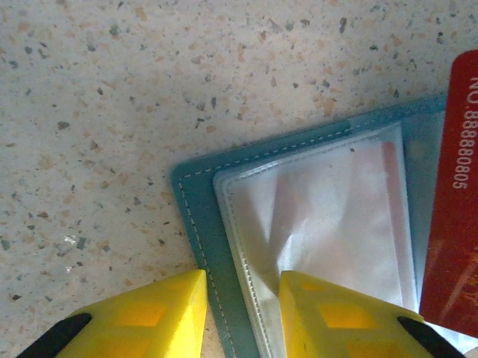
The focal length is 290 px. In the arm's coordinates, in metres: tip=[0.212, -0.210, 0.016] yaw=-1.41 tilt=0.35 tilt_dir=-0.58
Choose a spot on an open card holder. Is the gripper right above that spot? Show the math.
Open card holder: at (198, 224)
Where the gripper would land: (239, 277)
Offset right in the picture ≈ -0.013 m
Offset up in the picture ≈ 0.019 m
Picture right, in the arm's axes = (cos(yaw), sin(yaw)) = (cos(-1.41), sin(-1.41)) = (0.160, -0.987)
Picture up, in the arm's axes = (-sin(yaw), cos(yaw)) = (0.987, 0.160)
Move = offset right · picture right + offset up · picture up = -0.013 · (0.160, -0.987) + 0.019 · (0.987, 0.160) = (0.017, 0.016) m
New position = tip + move = (0.212, -0.210) + (0.017, 0.016) = (0.229, -0.194) m
Distance to move = √(0.017² + 0.016²) = 0.023 m
Lined up (within 0.02 m)? 0.023 ≥ 0.02, so no
